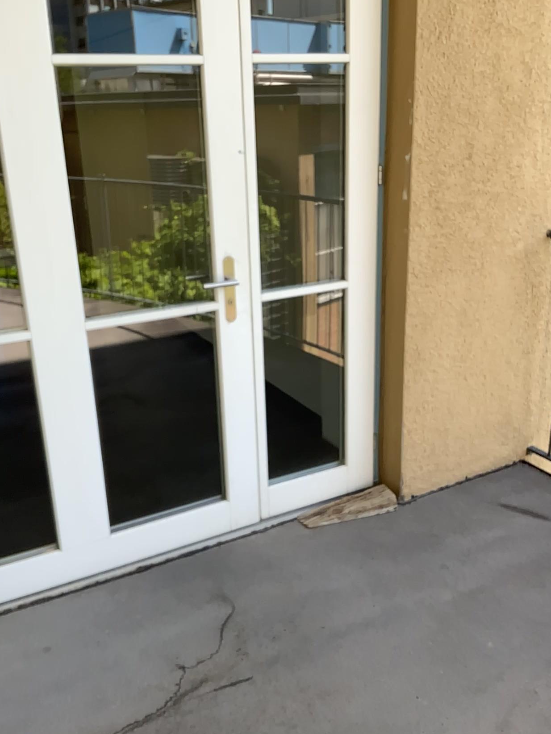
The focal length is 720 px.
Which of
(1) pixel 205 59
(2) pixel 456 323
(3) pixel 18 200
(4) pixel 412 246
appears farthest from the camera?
(2) pixel 456 323

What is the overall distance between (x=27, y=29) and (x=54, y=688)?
1.85 m

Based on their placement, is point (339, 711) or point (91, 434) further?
point (91, 434)

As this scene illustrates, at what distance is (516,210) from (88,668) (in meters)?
2.22

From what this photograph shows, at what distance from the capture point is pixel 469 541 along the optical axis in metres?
2.65

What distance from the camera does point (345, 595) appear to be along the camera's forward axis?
7.85ft

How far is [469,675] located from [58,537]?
1.40 meters

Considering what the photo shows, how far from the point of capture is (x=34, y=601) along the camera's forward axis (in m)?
2.44

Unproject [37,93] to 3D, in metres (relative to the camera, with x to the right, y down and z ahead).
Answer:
(-0.67, -0.78, 2.01)

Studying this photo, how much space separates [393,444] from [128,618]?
121 centimetres

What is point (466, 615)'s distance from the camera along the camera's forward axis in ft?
7.48

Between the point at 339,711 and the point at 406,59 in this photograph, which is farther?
the point at 406,59

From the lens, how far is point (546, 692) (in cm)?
199

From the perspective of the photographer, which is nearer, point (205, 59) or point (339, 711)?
point (339, 711)

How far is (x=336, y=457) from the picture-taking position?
3.00 m

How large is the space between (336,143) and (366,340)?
75 centimetres

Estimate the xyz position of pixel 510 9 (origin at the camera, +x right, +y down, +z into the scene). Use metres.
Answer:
(0.83, -1.26, 2.49)

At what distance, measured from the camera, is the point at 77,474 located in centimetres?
241

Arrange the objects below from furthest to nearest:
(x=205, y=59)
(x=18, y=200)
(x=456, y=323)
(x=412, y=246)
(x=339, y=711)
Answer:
(x=456, y=323) → (x=412, y=246) → (x=205, y=59) → (x=18, y=200) → (x=339, y=711)

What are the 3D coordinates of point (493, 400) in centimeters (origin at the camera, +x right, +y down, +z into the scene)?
(93, 14, 306)

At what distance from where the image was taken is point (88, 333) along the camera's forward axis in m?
2.33

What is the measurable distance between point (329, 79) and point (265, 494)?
155 centimetres

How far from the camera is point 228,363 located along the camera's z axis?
8.43 ft
